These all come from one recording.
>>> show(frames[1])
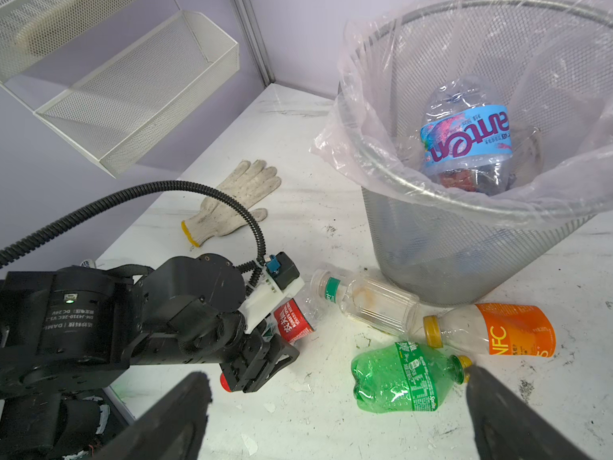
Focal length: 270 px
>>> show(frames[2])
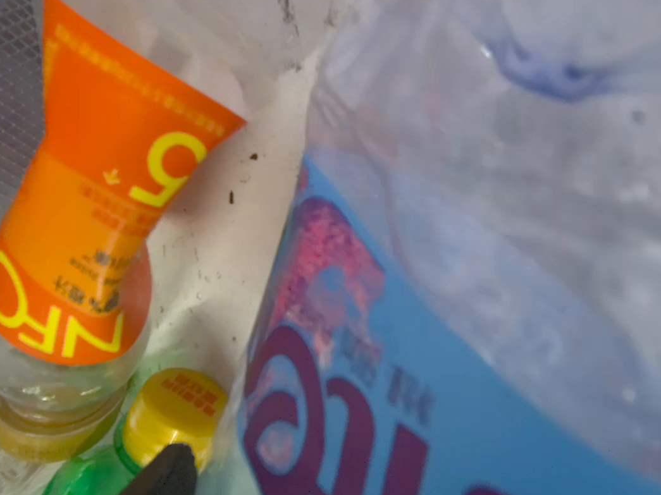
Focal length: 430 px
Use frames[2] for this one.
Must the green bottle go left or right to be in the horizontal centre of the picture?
right

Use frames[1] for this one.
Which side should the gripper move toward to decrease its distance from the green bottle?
right

